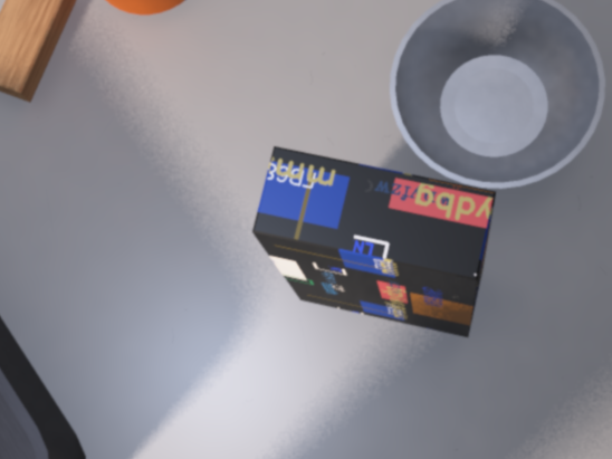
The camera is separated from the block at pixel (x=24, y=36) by six hundred ninety-four millimetres.
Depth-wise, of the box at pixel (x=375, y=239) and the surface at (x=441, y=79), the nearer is the box at pixel (x=375, y=239).
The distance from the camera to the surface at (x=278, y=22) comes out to seven hundred millimetres.
